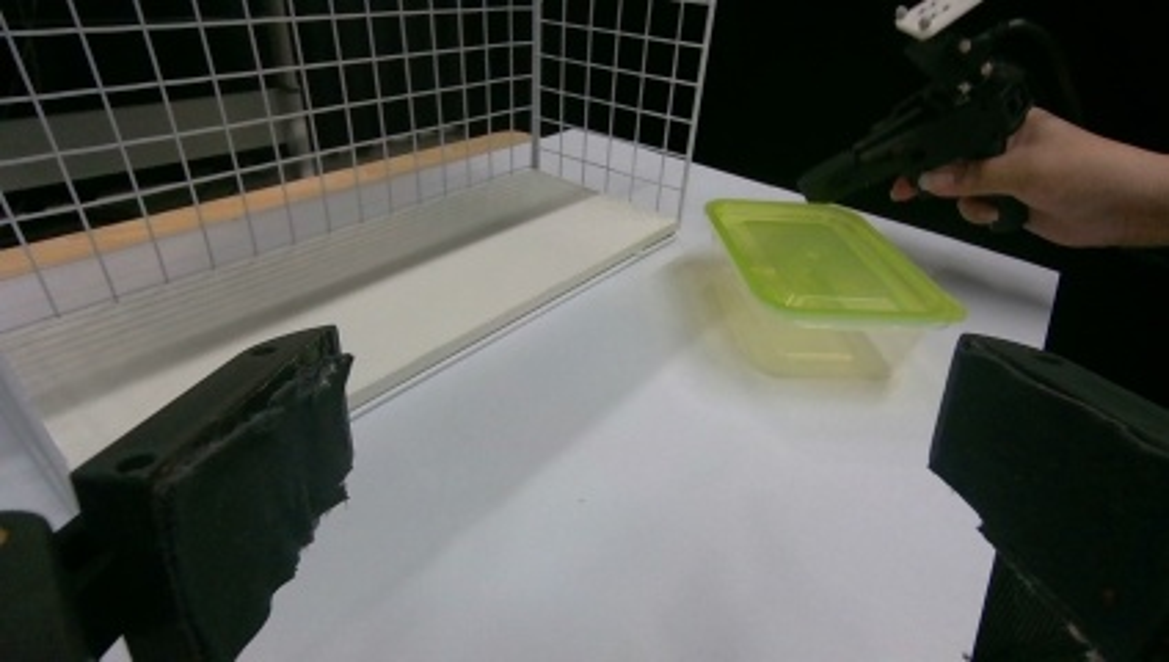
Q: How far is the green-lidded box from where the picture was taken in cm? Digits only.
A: 31.5
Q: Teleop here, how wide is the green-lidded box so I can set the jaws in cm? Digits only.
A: 13.9
